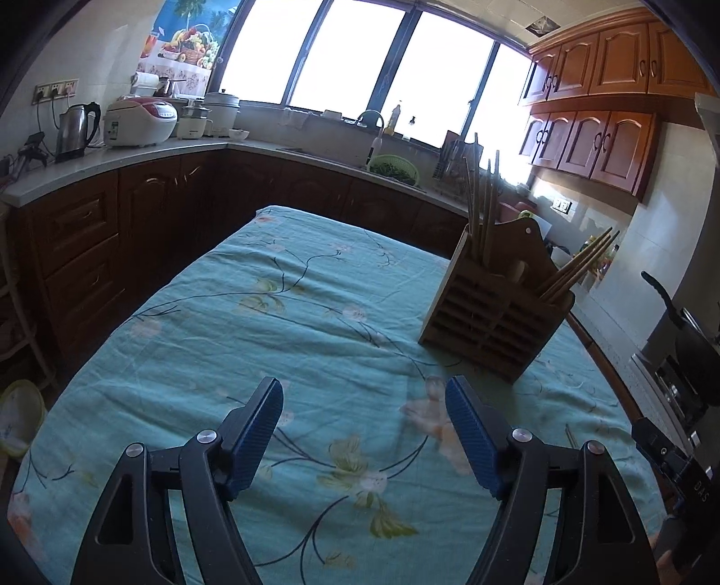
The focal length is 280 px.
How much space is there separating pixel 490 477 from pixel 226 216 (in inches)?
60.22

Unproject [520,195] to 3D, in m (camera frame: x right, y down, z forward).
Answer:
(1.167, -0.856, 1.734)

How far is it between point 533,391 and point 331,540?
28.9 cm

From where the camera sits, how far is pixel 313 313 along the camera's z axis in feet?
0.97

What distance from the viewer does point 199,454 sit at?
6.2 cm

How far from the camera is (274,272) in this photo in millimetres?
341

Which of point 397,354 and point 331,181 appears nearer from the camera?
point 397,354

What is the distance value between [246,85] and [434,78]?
1232 millimetres

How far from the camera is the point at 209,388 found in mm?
181

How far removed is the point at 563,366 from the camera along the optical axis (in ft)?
1.22

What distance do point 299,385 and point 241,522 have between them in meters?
0.12

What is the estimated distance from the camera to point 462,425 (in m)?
0.09

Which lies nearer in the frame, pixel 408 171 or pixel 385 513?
pixel 385 513

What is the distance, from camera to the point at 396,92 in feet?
4.64

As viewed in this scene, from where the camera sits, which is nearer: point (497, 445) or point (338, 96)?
point (497, 445)

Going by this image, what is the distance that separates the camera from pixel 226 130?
1166 millimetres

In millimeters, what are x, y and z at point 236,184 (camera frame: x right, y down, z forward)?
(-632, -625, 1203)

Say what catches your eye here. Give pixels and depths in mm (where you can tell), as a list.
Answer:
- pale countertop (117, 160)
- teal flowered tablecloth (288, 315): 280 mm
- wooden slatted utensil holder (488, 313): 283 mm
- kettle (74, 131)
